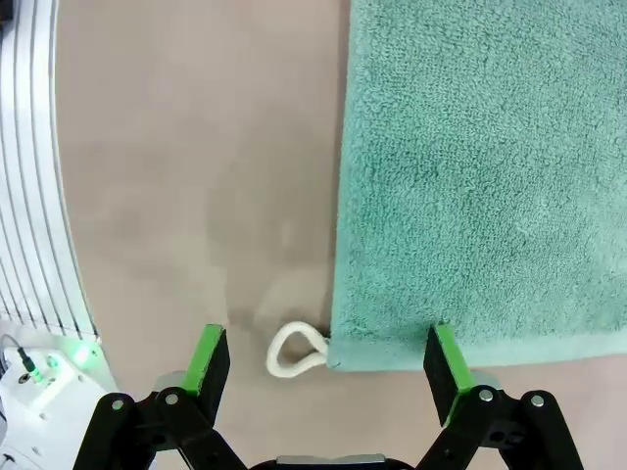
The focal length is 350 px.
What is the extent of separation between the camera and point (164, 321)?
15.8 centimetres

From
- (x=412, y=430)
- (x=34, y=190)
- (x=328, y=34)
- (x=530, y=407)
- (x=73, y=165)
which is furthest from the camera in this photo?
(x=34, y=190)

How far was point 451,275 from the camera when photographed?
0.457ft

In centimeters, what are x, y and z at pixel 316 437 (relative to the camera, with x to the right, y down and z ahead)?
(0.1, 11.2, 18.5)

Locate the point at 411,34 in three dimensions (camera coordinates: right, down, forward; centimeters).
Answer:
(3.4, -7.2, 10.6)

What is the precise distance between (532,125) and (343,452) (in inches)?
7.88

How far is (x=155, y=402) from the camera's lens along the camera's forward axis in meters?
0.091

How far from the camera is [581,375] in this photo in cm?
16.1

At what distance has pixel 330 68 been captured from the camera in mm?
113

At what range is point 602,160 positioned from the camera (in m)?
0.115

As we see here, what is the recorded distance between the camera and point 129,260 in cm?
14.7

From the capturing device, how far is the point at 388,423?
0.580 feet

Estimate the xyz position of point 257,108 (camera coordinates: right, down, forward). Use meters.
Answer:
(-0.021, -0.048, 0.120)

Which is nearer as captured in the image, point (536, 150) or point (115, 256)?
point (536, 150)

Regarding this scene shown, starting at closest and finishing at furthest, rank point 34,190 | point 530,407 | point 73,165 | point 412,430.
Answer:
point 530,407, point 73,165, point 412,430, point 34,190

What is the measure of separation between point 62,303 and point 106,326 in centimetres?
25.5

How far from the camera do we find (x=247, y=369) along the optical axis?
0.545 feet

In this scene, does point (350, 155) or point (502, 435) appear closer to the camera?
point (502, 435)

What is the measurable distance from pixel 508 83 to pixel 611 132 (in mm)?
58

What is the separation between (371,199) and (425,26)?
0.067m

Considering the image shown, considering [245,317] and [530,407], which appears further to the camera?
[245,317]

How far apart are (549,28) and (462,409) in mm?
140

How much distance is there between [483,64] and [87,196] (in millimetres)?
171
